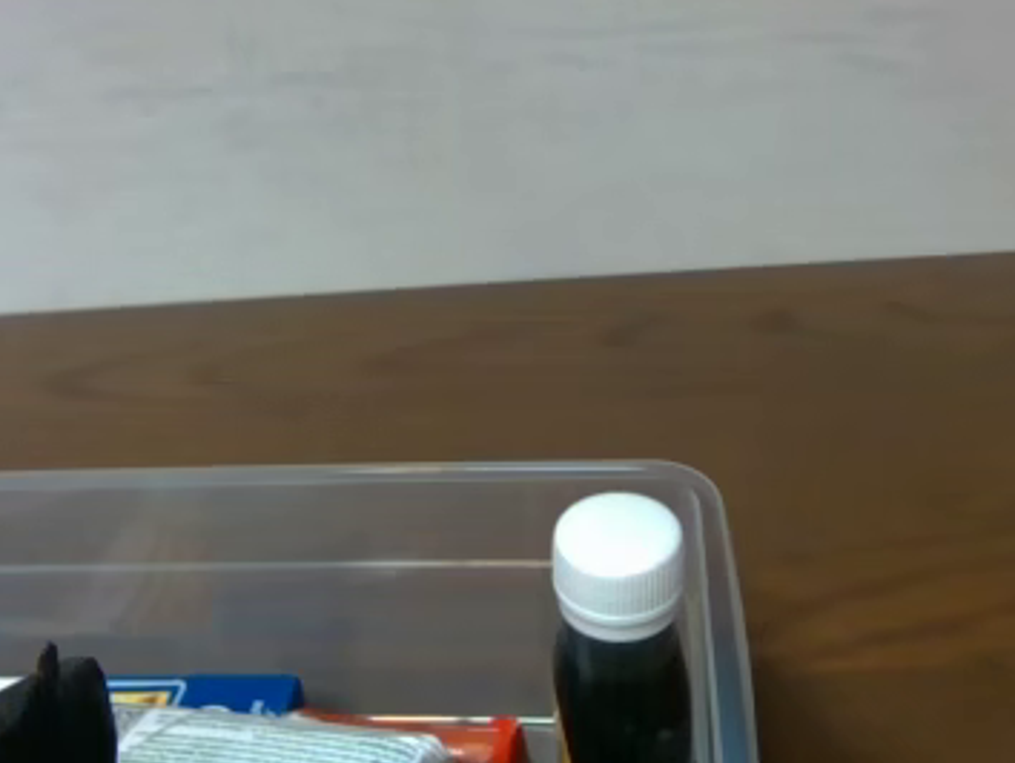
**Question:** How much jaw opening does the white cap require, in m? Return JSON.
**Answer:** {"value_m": 0.026}

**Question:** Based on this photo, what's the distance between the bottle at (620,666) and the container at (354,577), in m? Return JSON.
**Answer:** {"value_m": 0.112}

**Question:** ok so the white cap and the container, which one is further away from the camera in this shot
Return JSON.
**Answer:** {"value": "container"}

